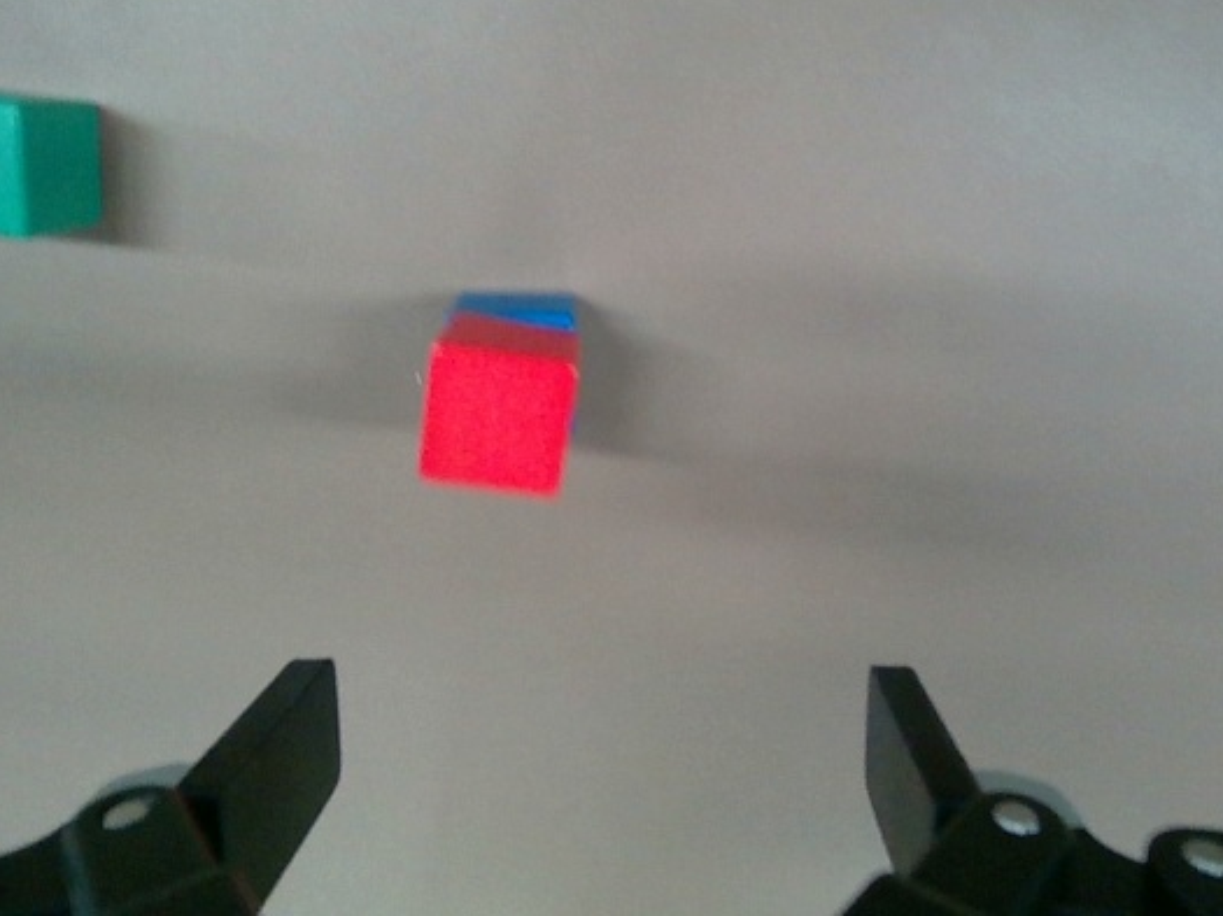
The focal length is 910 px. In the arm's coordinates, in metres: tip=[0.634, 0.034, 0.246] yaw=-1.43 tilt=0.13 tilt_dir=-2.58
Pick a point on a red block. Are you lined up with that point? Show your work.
Red block: at (504, 378)
Where the gripper would land: (611, 362)
Error right in the picture ~ -0.037 m
Error up in the picture ~ 0.018 m
Picture right, in the arm's axes = (cos(yaw), sin(yaw)) = (cos(-1.43), sin(-1.43)) = (0.140, -0.990)
Picture up, in the arm's axes = (-sin(yaw), cos(yaw)) = (0.990, 0.140)
Move = error right * picture right + error up * picture up = -0.037 * (0.140, -0.990) + 0.018 * (0.990, 0.140) = (0.013, 0.039) m
New position = tip + move = (0.634, 0.034) + (0.013, 0.039) = (0.647, 0.073) m
Distance to move = sqrt(0.013**2 + 0.039**2) = 0.041 m
Lined up (within 0.02 m)? 0.041 >= 0.02, so no
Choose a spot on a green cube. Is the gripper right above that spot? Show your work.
Green cube: at (10, 164)
Where the gripper would land: (611, 362)
Error right in the picture ~ -0.214 m
Error up in the picture ~ 0.091 m
Picture right, in the arm's axes = (cos(yaw), sin(yaw)) = (cos(-1.43), sin(-1.43)) = (0.140, -0.990)
Picture up, in the arm's axes = (-sin(yaw), cos(yaw)) = (0.990, 0.140)
Move = error right * picture right + error up * picture up = -0.214 * (0.140, -0.990) + 0.091 * (0.990, 0.140) = (0.060, 0.225) m
New position = tip + move = (0.634, 0.034) + (0.060, 0.225) = (0.694, 0.259) m
Distance to move = sqrt(0.060**2 + 0.225**2) = 0.233 m
Lined up (within 0.02 m)? 0.233 >= 0.02, so no
